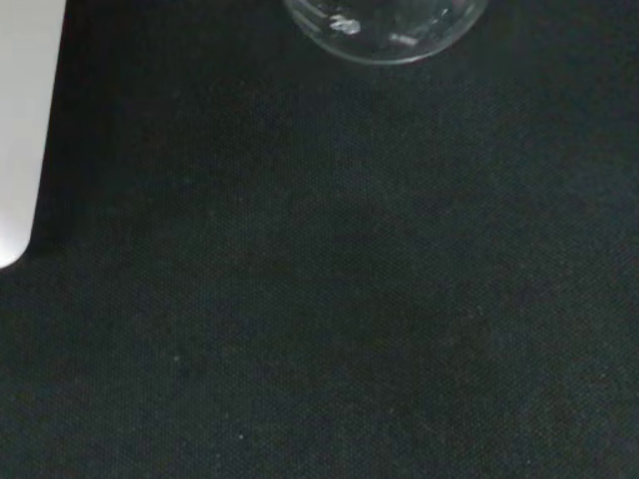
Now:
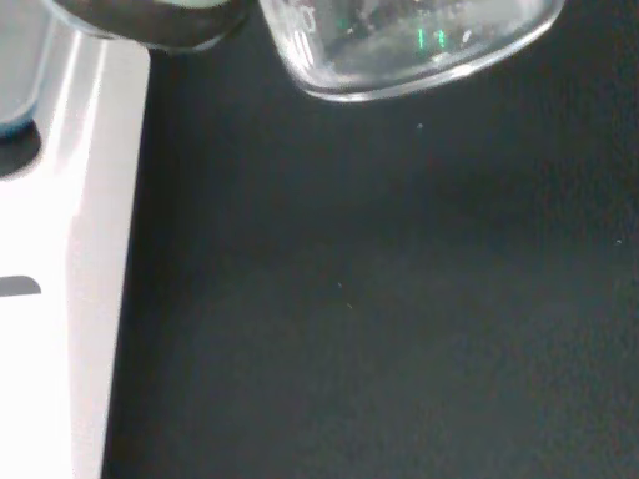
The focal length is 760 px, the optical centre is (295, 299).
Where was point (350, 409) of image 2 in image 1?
[406, 126]
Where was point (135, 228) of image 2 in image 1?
out of view
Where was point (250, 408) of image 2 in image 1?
[265, 108]
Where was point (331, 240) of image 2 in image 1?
out of view
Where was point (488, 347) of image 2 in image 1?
[617, 55]
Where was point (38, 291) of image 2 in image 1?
out of view
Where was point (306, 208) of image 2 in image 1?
out of view
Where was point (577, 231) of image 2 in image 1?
out of view
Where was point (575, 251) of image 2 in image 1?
out of view
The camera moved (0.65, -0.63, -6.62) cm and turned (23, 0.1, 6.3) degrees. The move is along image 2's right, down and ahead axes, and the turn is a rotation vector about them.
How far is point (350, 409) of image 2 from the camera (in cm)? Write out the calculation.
Same point in image 1: (406, 126)
Lens distortion: small
Without the rotation = (406, 126) rotated by (-23, -0.1, -6.3) degrees = (401, 424)
Parallax in x = 401 - 350 = 51 px
Pixels from centre = 401 - 295 = 106 px
Depth = (focal length × move right - pixels from centre × move ahead) / parallax = (760 × 0.65 - 106 × (-6.62)) / 51 = (494 - (-701.72)) / 51 = 1195.72 / 51 = 23.4 cm
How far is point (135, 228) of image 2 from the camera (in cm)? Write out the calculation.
Same point in image 1: out of view, so can't triangulate
Depth by eye ≈ 29.2 cm
